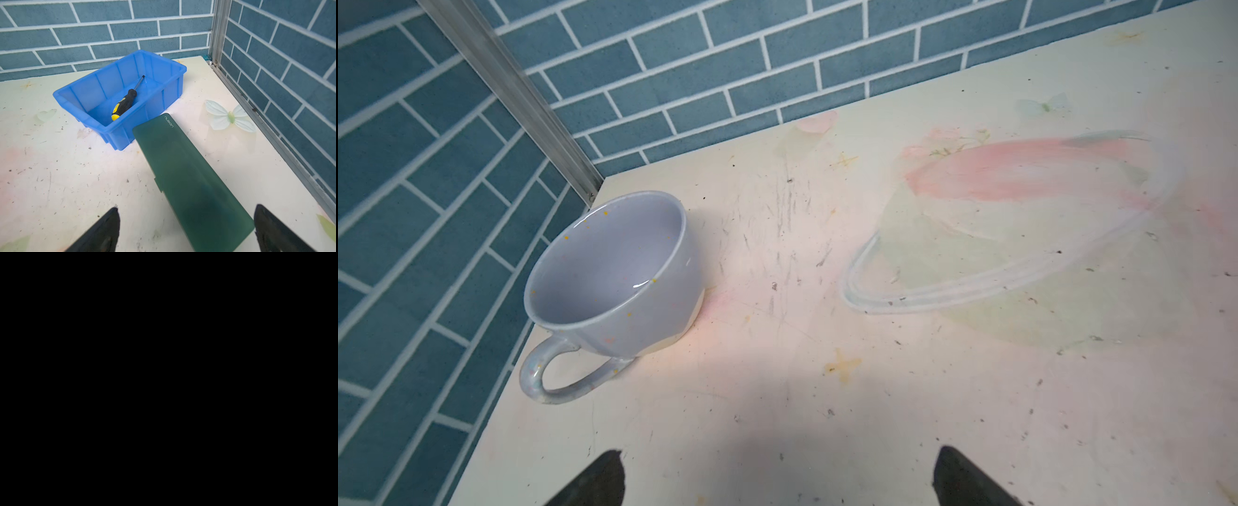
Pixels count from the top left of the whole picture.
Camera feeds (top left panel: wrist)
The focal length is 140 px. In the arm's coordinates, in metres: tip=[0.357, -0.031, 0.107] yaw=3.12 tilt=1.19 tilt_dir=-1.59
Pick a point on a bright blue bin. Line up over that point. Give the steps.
Bright blue bin: pixel (119, 133)
Spot straight below the gripper: (181, 231)
Offset right in the picture: about -0.097 m
Offset up in the picture: about 0.113 m
Picture right, in the arm's axes = (cos(yaw), sin(yaw)) = (cos(3.12), sin(3.12)) = (-1.000, 0.022)
Picture up, in the arm's axes = (-sin(yaw), cos(yaw)) = (-0.022, -1.000)
Move = offset right * picture right + offset up * picture up = -0.097 * (-1.000, 0.022) + 0.113 * (-0.022, -1.000) = (0.095, -0.115) m
Goal = tip + move = (0.357, -0.031) + (0.095, -0.115) = (0.452, -0.146) m
Length of the move = sqrt(0.095^2 + (-0.115)^2) = 0.149 m
Lined up to begin with (within 0.02 m)? 0.149 >= 0.02, so no
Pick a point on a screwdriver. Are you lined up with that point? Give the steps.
Screwdriver: pixel (124, 104)
Spot straight below the gripper: (181, 231)
Offset right in the picture: about -0.112 m
Offset up in the picture: about 0.186 m
Picture right, in the arm's axes = (cos(yaw), sin(yaw)) = (cos(3.12), sin(3.12)) = (-1.000, 0.022)
Picture up, in the arm's axes = (-sin(yaw), cos(yaw)) = (-0.022, -1.000)
Move = offset right * picture right + offset up * picture up = -0.112 * (-1.000, 0.022) + 0.186 * (-0.022, -1.000) = (0.108, -0.188) m
Goal = tip + move = (0.357, -0.031) + (0.108, -0.188) = (0.465, -0.219) m
Length of the move = sqrt(0.108^2 + (-0.188)^2) = 0.217 m
Lined up (within 0.02 m)? 0.217 >= 0.02, so no
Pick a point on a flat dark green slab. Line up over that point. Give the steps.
Flat dark green slab: pixel (186, 174)
Spot straight below the gripper: (181, 231)
Offset right in the picture: about 0.007 m
Offset up in the picture: about 0.061 m
Picture right, in the arm's axes = (cos(yaw), sin(yaw)) = (cos(3.12), sin(3.12)) = (-1.000, 0.022)
Picture up, in the arm's axes = (-sin(yaw), cos(yaw)) = (-0.022, -1.000)
Move = offset right * picture right + offset up * picture up = 0.007 * (-1.000, 0.022) + 0.061 * (-0.022, -1.000) = (-0.008, -0.061) m
Goal = tip + move = (0.357, -0.031) + (-0.008, -0.061) = (0.349, -0.092) m
Length of the move = sqrt((-0.008)^2 + (-0.061)^2) = 0.062 m
Lined up to begin with (within 0.02 m)? 0.062 >= 0.02, so no
